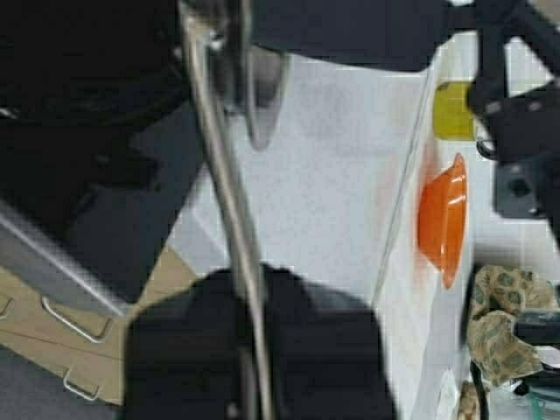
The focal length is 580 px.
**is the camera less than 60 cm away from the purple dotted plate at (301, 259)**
I don't see the purple dotted plate anywhere in the frame.

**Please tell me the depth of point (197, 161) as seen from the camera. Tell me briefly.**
About 31.9 cm.

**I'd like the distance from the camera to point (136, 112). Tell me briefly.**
About 28.1 cm from the camera.

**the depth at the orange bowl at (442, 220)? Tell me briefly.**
Maybe 75.3 cm.

